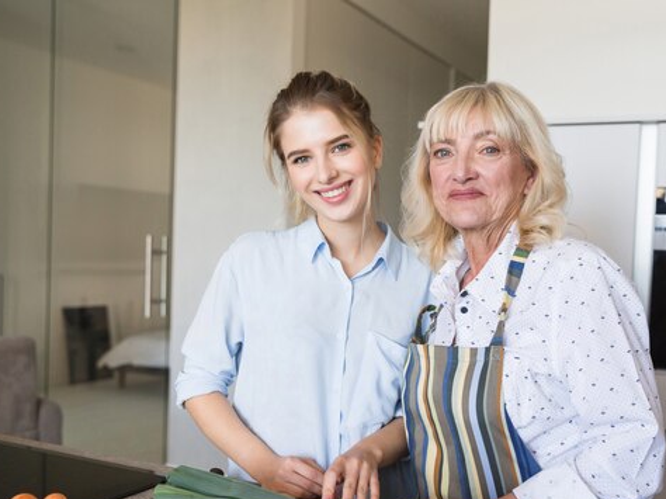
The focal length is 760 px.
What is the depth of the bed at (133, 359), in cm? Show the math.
Edge pixels: (97, 367), (168, 345)
Physical span ~ 36.4 cm
Apparent span = sqrt((168 - 97)**2 + (367 - 345)**2) = 74 px
Depth = focal length * physical span / apparent span = 760 * 36.4 / 74 = 373.8 cm
